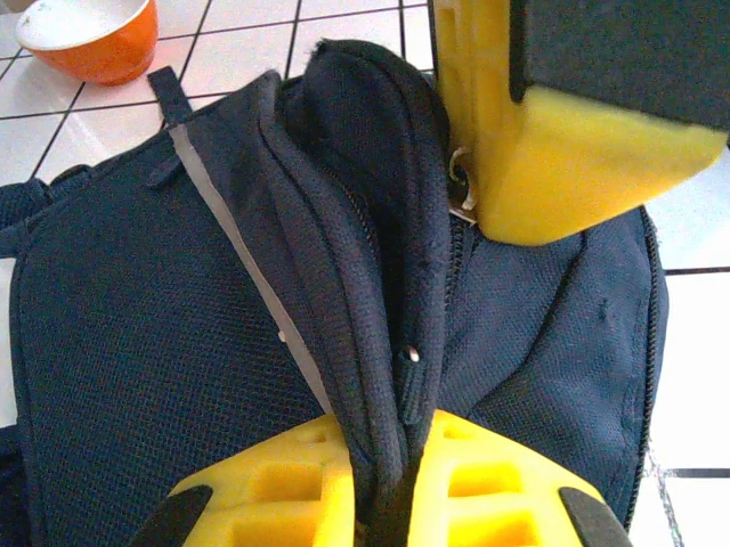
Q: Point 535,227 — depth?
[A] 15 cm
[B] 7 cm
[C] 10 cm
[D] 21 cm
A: C
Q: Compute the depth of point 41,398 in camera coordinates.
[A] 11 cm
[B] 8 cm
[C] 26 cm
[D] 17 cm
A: D
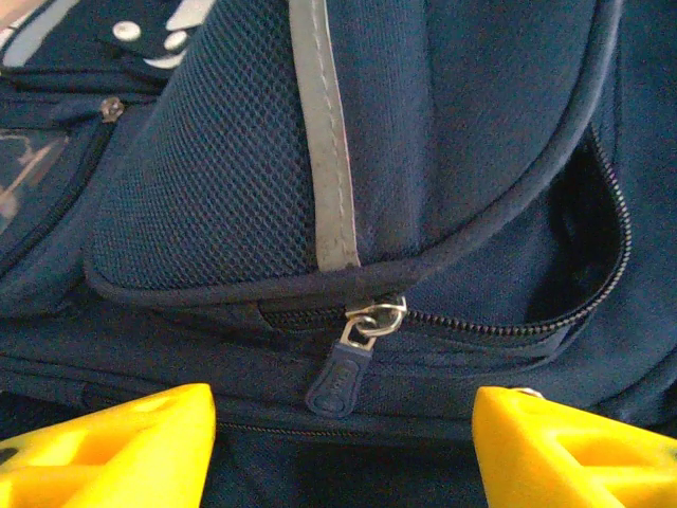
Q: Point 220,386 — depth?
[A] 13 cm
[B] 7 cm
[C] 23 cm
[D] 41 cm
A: A
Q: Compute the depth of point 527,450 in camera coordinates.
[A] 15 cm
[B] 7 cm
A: B
